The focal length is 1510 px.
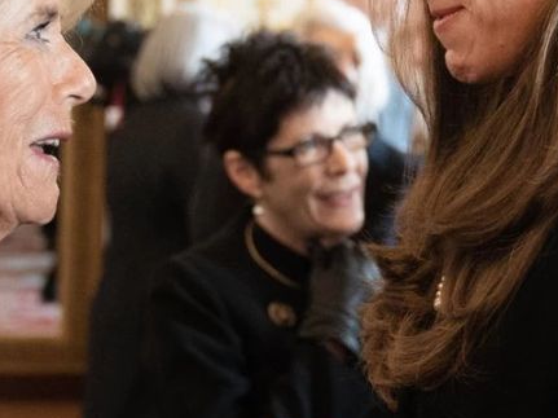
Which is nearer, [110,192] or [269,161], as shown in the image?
[269,161]

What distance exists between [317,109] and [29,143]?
5.04 ft

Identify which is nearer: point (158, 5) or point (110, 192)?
point (110, 192)

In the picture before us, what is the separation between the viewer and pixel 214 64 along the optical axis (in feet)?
11.0

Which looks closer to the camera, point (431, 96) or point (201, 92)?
point (431, 96)

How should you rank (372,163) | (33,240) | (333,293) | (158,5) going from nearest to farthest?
(333,293) → (372,163) → (158,5) → (33,240)

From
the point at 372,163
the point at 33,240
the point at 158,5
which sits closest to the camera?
the point at 372,163

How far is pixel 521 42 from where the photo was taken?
5.79 ft

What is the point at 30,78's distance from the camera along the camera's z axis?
5.58ft

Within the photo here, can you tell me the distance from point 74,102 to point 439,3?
449 millimetres

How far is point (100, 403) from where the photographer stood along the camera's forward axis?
4.71 m

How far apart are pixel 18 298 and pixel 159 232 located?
3.95m

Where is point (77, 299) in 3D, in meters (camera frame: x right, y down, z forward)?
(-1.07, 0.48, 7.98)

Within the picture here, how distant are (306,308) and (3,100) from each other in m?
1.42

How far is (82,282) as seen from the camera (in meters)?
7.94

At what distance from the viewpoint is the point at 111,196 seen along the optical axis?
476 cm

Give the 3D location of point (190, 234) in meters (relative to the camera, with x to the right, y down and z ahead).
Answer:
(-0.25, 0.07, 4.36)

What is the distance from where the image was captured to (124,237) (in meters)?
4.78

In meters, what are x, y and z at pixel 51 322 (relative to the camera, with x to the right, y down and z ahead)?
(-1.25, 0.62, 8.24)

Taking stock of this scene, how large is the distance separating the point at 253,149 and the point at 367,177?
14.7 inches

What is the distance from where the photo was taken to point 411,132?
16.2 ft

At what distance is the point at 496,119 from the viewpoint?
5.91 ft

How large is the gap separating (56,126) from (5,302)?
6.88 meters
